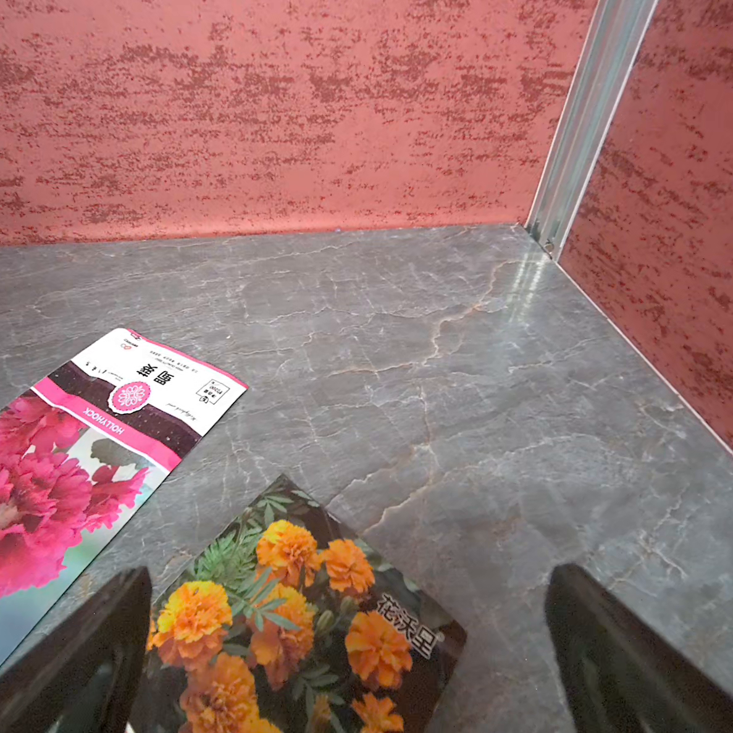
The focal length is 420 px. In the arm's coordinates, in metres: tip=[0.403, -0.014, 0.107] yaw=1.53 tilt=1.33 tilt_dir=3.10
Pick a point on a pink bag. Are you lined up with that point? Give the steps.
Pink bag: pixel (26, 487)
Where the gripper would land if lowered vertically: (344, 706)
Error right in the picture ≈ -0.162 m
Error up in the picture ≈ 0.080 m
Picture right, in the arm's axes = (cos(yaw), sin(yaw)) = (cos(1.53), sin(1.53)) = (0.041, 0.999)
Picture up, in the arm's axes = (-sin(yaw), cos(yaw)) = (-0.999, 0.041)
Move = error right × picture right + error up × picture up = -0.162 × (0.041, 0.999) + 0.080 × (-0.999, 0.041) = (-0.087, -0.159) m
Goal = tip + move = (0.403, -0.014) + (-0.087, -0.159) = (0.316, -0.173) m
Length of the move = √((-0.087)² + (-0.159)²) = 0.181 m
Lined up (within 0.02 m)? 0.181 ≥ 0.02, so no
